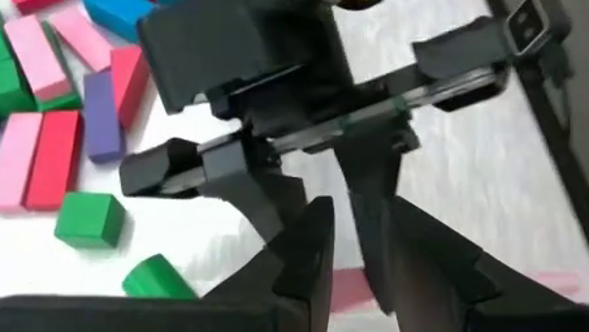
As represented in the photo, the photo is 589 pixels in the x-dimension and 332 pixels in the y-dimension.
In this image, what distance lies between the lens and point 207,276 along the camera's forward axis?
0.292 meters

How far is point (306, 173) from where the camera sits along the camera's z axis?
0.330 meters

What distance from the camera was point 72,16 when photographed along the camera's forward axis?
361 millimetres

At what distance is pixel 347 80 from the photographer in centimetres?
18.2

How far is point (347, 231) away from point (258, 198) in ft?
0.468

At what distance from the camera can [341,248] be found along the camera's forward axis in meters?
0.307

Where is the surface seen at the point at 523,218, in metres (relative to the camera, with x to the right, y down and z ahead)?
(0.180, 0.041, 0.327)

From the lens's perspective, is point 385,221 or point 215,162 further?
point 215,162

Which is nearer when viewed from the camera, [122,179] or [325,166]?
[122,179]

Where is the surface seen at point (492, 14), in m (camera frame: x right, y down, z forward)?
(0.204, -0.156, 0.420)

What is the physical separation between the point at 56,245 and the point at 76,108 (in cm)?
10.8

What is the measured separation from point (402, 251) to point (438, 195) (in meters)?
0.263

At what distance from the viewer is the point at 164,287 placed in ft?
0.850

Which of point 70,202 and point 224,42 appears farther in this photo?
point 70,202

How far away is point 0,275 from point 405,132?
276mm

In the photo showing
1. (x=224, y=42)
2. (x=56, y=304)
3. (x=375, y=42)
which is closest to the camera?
(x=56, y=304)

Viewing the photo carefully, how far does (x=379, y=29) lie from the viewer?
400mm

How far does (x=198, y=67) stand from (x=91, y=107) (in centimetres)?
22.8

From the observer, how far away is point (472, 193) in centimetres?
33.3

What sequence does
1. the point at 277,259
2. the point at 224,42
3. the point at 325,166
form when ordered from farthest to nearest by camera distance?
the point at 325,166
the point at 224,42
the point at 277,259

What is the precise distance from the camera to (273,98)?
0.583ft

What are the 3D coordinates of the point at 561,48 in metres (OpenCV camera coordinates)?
(0.232, -0.102, 0.353)

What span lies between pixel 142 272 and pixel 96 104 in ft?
0.461
